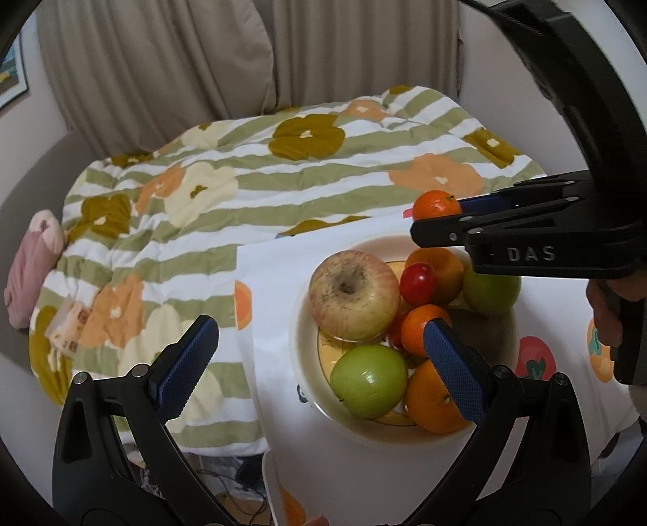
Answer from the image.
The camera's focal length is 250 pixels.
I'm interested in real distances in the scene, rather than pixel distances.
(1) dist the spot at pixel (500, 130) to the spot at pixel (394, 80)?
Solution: That's roughly 61 centimetres.
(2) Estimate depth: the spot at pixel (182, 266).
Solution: Depth: 54 centimetres.
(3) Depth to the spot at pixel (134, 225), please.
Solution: It's roughly 63 centimetres from the lens.
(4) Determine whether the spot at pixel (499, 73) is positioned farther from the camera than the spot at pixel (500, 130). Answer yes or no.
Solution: No.
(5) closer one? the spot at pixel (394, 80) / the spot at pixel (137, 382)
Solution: The spot at pixel (137, 382), I think.
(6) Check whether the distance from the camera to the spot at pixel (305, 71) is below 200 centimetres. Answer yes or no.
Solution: Yes.
